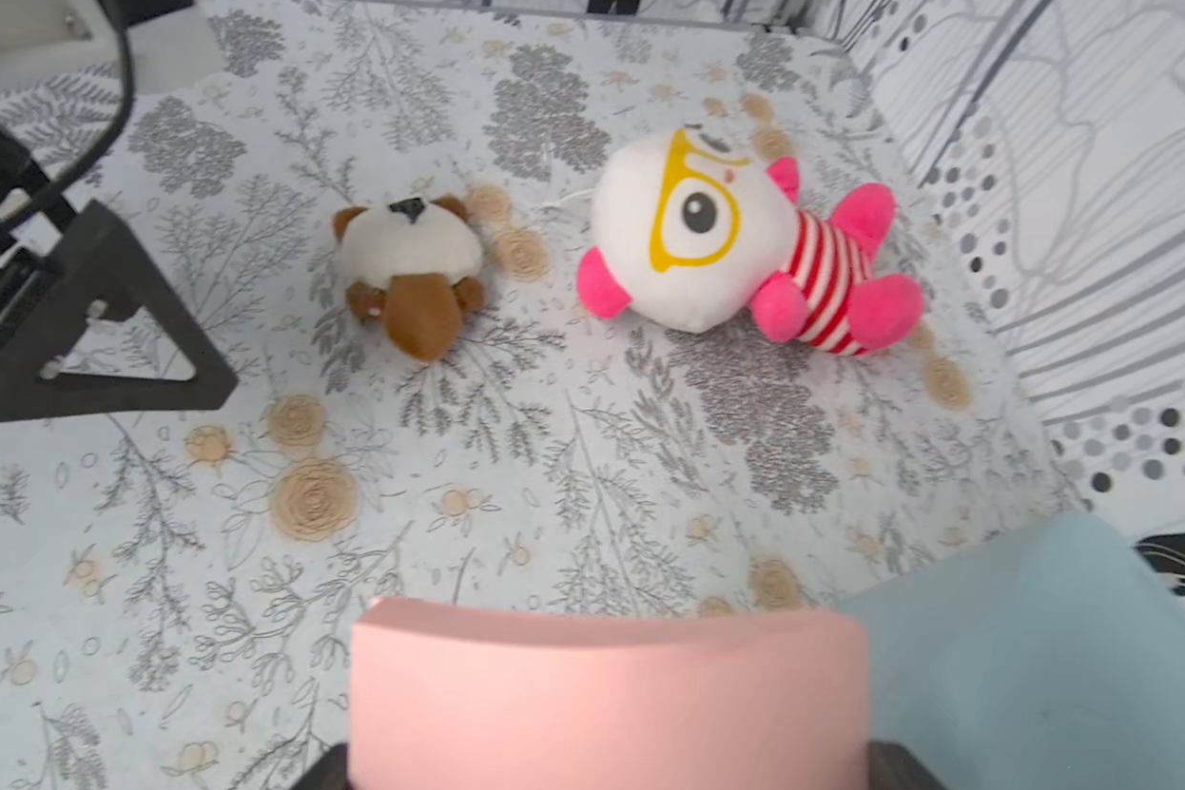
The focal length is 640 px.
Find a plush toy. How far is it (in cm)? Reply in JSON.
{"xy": [710, 245], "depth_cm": 34.8}
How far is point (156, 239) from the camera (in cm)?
34.8
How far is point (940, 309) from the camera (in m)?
0.48
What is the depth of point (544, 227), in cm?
41.8
